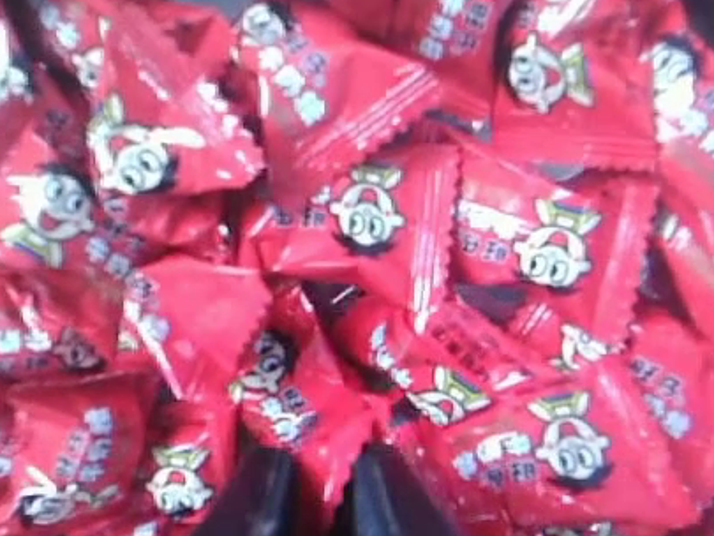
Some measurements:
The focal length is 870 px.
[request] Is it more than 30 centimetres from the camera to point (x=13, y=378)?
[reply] nope
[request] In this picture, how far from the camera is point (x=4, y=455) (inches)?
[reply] Depth: 5.9 inches.
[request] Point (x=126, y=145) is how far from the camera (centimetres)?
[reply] Somewhere near 13.3 centimetres.
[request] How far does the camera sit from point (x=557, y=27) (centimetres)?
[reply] Somewhere near 13.8 centimetres.
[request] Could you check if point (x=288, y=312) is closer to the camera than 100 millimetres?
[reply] nope
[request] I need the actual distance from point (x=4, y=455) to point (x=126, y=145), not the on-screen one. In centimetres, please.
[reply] Somewhere around 6.0 centimetres.
